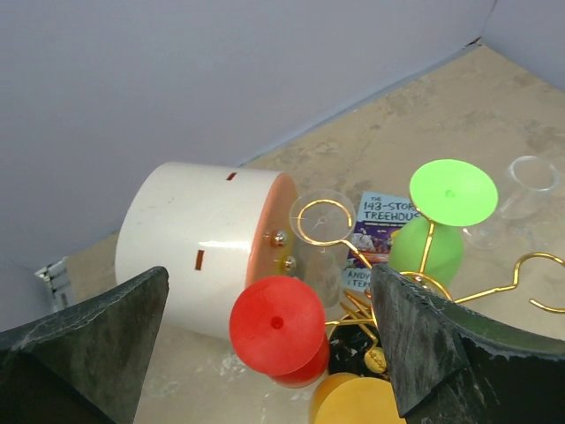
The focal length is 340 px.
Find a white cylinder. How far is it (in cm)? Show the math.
Location: (200, 221)
Opposite edges: (184, 327), (224, 167)
Apparent size = √((224 − 184)² + (327 − 167)²) = 165 px
Real size ≈ 20.4 cm
Depth = focal length × real size / apparent size = 340 × 20.4 / 165 = 42.0 cm
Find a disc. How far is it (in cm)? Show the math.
Location: (452, 192)
Opposite edges: (410, 193), (497, 193)
Apparent size = 497 − 410 = 87 px
Real size ≈ 7.5 cm
Depth = focal length × real size / apparent size = 340 × 7.5 / 87 = 29.3 cm
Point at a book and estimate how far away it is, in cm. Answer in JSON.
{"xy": [383, 214], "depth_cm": 63.0}
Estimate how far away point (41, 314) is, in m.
0.605
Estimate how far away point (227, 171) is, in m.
0.439
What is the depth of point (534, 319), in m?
0.532
